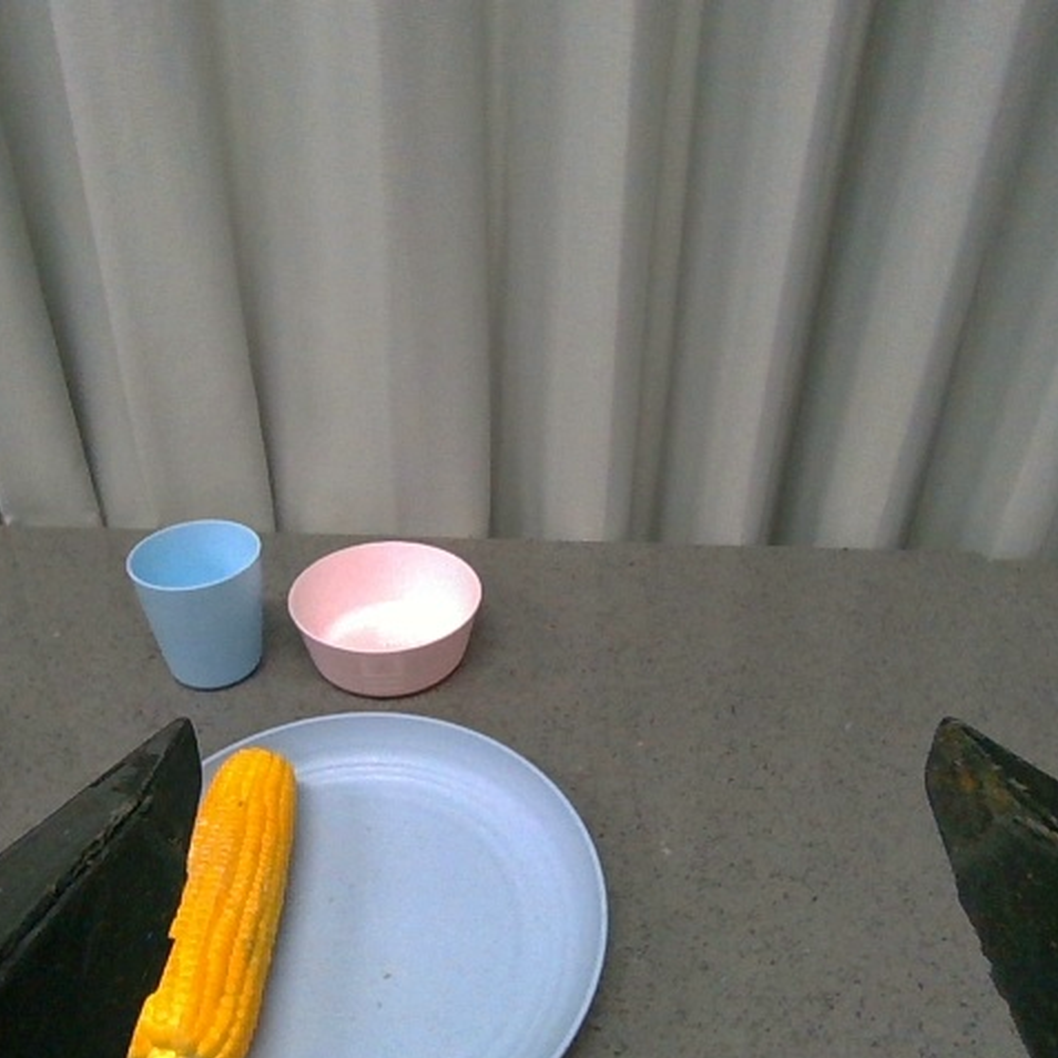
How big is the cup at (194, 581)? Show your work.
Physical span ≈ 10.1 cm
Edge pixels: (194, 522), (194, 686)
Span in pixels = 686 - 522 = 164 px
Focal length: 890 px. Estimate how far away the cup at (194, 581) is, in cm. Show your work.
Depth = focal length × physical span / span in pixels = 890 × 10.1 / 164 = 54.8 cm
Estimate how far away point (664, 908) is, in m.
0.403
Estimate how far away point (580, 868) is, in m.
0.395
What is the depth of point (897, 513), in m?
0.677
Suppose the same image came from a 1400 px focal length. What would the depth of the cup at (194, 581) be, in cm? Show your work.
Depth = focal length × physical span / span in pixels = 1400 × 10.1 / 164 = 86.2 cm
